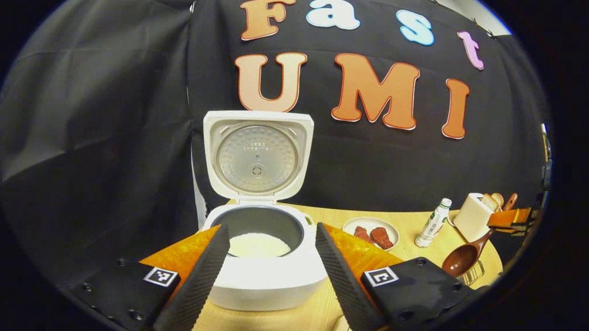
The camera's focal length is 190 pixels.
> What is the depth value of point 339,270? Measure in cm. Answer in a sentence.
Looking through the camera, point 339,270 is about 9.1 cm away.
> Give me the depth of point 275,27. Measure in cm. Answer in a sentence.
Point 275,27 appears at a camera distance of 62.5 cm.
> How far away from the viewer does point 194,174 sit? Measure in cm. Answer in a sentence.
By my estimate, point 194,174 is 98.9 cm from the camera.
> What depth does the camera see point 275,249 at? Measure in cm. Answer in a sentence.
The scene depth at point 275,249 is 43.6 cm.
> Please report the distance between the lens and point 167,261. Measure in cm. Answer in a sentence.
Point 167,261 lies at roughly 7.7 cm from the camera.
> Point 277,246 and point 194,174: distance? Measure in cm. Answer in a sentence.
The actual distance between point 277,246 and point 194,174 is close to 78.6 cm.
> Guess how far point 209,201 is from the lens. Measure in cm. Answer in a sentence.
From the lens, point 209,201 is about 106.4 cm away.
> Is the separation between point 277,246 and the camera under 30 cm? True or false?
False
